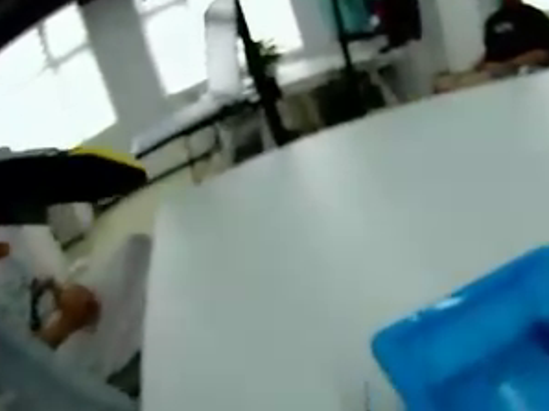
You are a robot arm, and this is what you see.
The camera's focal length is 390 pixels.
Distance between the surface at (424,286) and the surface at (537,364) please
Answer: Approx. 10.9 cm.
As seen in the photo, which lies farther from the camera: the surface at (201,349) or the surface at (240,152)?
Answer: The surface at (240,152).
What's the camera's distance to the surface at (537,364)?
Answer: Approx. 16.5 cm.
